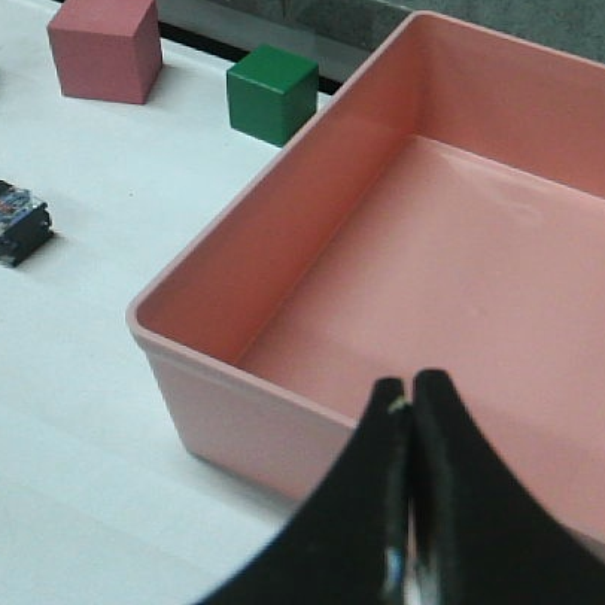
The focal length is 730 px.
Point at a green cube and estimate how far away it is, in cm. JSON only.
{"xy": [271, 84], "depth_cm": 51.6}
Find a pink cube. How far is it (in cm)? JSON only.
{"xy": [103, 32], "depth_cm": 51.8}
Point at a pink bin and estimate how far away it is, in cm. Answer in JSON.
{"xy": [510, 213], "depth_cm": 51.7}
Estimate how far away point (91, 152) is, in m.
0.52
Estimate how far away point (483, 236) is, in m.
0.50
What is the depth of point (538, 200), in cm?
53.1
